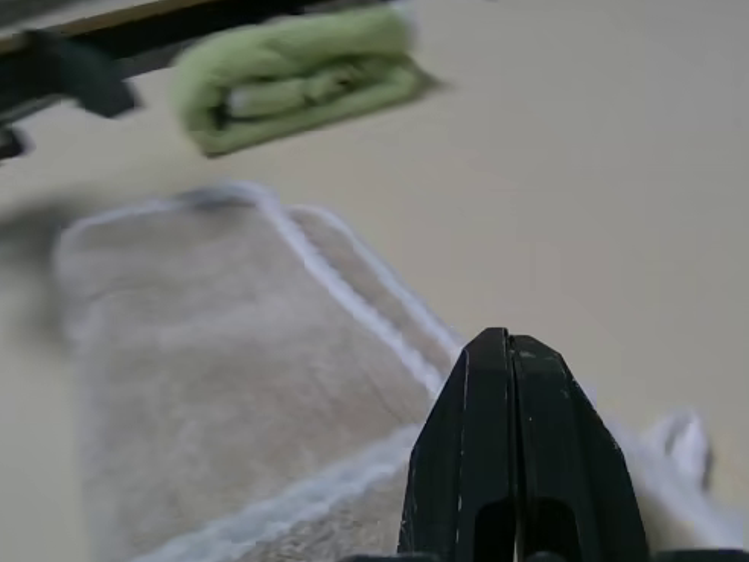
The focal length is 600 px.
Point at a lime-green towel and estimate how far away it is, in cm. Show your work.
Pixel: (256, 84)
Endpoints: (176, 107), (410, 39)
Apparent size = sqrt((410 - 176)^2 + (107 - 39)^2) = 244 px
Real size: about 16.6 cm
Distance from the camera = focal length * real size / apparent size = 600 * 16.6 / 244 = 40.8 cm
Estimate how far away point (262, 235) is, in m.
0.318
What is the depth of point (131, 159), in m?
0.439
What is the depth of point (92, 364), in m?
0.255
